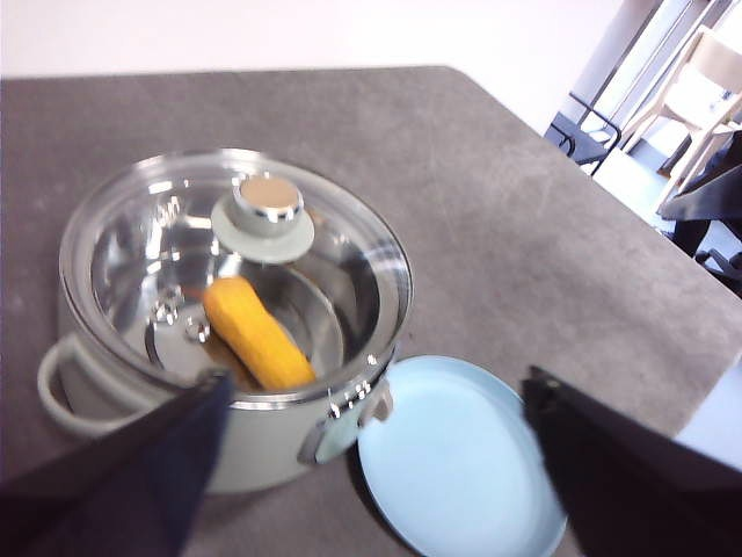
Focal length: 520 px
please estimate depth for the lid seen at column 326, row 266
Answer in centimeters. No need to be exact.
47cm.
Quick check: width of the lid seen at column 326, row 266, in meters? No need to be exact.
0.23m.
